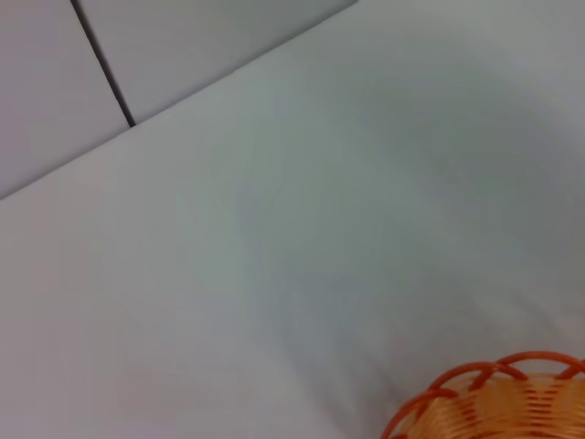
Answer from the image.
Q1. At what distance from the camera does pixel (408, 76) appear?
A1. In camera coordinates, pixel (408, 76) has a depth of 32.4 centimetres.

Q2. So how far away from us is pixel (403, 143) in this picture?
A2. The camera depth at pixel (403, 143) is 30.4 centimetres.

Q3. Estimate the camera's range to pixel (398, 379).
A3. The camera's distance to pixel (398, 379) comes out to 25.1 centimetres.

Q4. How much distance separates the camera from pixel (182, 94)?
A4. Judging by eye, pixel (182, 94) is 33.7 centimetres from the camera.

